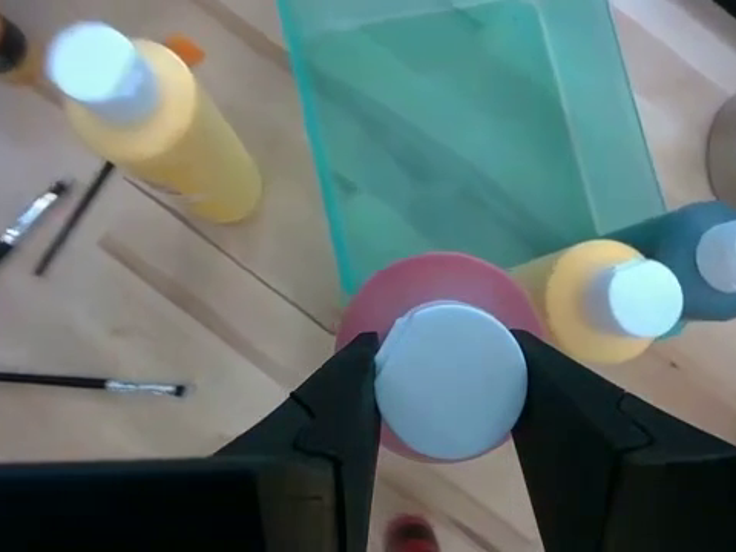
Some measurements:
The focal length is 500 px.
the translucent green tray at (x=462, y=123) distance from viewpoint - 33.8 cm
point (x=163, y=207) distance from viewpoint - 33.0 cm
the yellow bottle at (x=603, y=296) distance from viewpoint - 16.6 cm
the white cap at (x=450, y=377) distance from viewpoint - 8.9 cm
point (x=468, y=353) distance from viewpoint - 8.9 cm
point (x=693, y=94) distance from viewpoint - 34.2 cm
